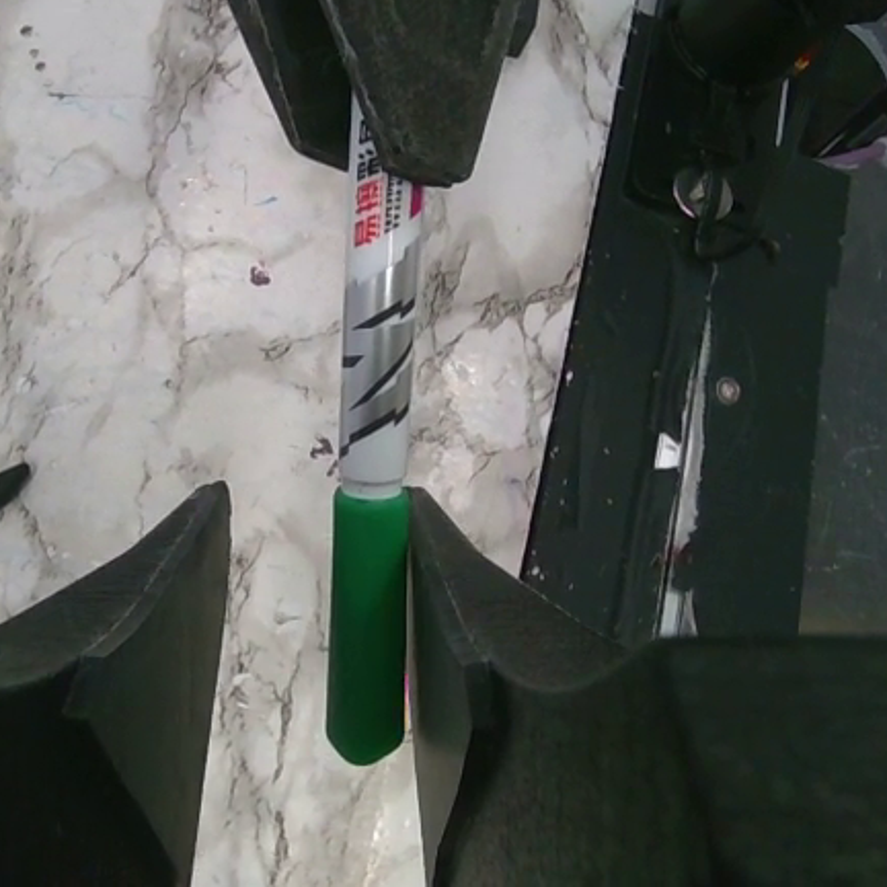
Okay, and how long is the marker in metres? Digits only.
0.085
